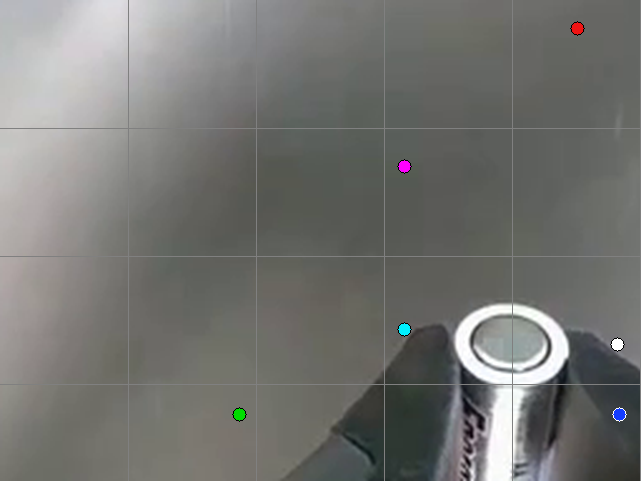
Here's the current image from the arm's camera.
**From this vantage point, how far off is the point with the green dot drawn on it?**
approximately 21.6 centimeters

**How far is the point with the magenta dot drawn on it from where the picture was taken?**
approximately 20.9 centimeters

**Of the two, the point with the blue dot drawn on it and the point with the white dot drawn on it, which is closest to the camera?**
the point with the blue dot drawn on it

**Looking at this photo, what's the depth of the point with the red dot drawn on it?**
approximately 20.7 centimeters

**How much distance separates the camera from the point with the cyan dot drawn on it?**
approximately 21.6 centimeters

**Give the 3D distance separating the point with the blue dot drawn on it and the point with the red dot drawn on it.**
approximately 15.5 centimeters

